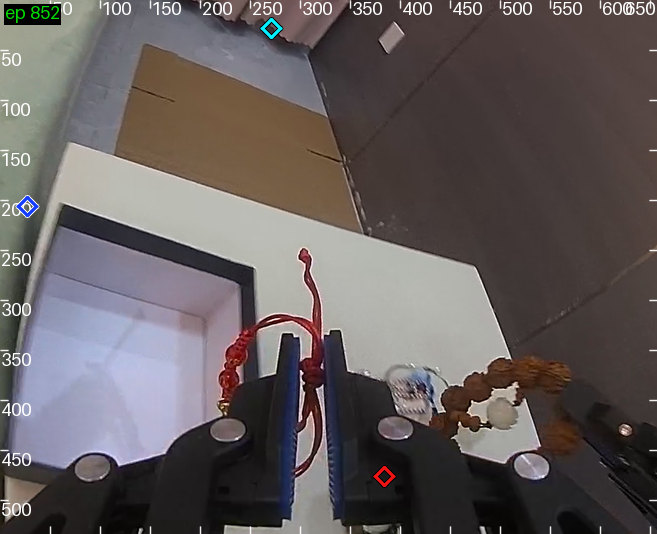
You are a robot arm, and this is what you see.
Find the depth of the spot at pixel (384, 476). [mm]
Roughly 73 millimeters
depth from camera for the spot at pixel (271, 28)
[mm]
Roughly 1662 millimeters
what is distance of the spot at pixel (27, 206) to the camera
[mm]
Roughly 230 millimeters
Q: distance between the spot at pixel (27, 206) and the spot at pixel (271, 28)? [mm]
Roughly 1729 millimeters
